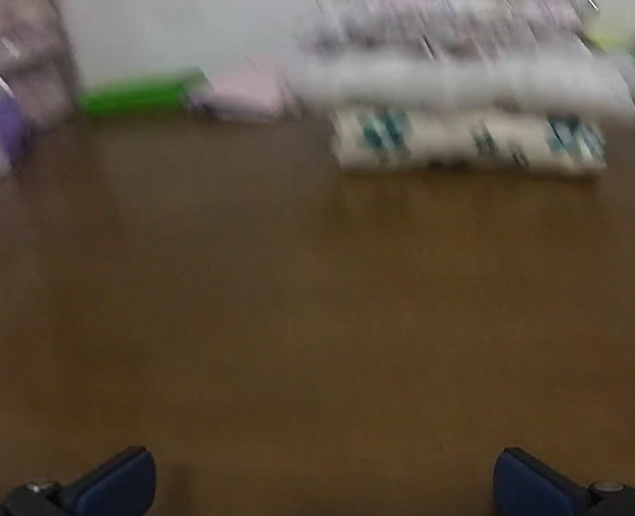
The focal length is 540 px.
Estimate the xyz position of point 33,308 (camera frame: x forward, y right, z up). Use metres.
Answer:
(0.271, -0.158, -0.024)

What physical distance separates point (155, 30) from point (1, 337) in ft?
1.74

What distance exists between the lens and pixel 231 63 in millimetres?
662

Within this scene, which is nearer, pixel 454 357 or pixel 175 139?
pixel 454 357

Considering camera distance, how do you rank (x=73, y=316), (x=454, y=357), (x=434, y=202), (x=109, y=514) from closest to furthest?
(x=109, y=514), (x=454, y=357), (x=73, y=316), (x=434, y=202)

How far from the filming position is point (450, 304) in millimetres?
229

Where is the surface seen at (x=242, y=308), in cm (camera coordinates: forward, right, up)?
(24.5, -3.4, -2.3)

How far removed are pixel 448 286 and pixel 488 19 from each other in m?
0.17

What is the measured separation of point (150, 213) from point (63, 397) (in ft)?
0.54

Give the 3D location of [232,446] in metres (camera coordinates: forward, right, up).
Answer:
(0.178, -0.030, -0.064)

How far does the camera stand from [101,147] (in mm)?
508

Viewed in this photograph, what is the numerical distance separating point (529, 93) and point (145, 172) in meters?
0.29

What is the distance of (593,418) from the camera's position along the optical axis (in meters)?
0.17

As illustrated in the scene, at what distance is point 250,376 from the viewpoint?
0.21 m

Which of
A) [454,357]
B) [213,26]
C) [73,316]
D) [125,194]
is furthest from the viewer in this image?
[213,26]

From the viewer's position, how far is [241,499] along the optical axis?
0.16 metres

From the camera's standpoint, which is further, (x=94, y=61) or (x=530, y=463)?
(x=94, y=61)

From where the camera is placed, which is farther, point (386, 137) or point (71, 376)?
point (386, 137)

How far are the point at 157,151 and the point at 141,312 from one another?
0.25m

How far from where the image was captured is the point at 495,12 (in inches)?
11.59

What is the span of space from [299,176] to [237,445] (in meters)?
0.22

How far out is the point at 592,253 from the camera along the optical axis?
0.819 ft

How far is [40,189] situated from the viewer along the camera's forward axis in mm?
436
